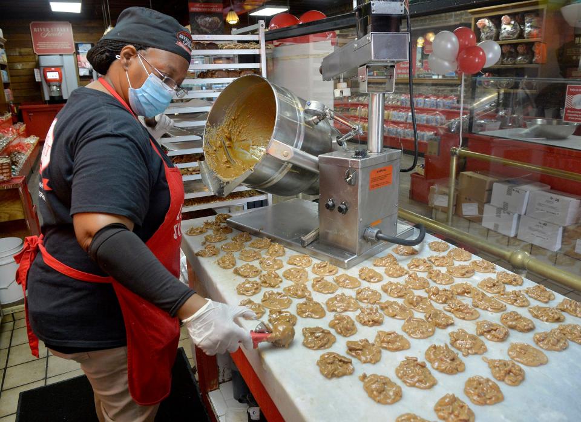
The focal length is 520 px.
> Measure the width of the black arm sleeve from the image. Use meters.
0.10
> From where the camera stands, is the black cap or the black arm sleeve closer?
black arm sleeve
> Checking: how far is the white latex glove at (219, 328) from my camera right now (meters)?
1.24
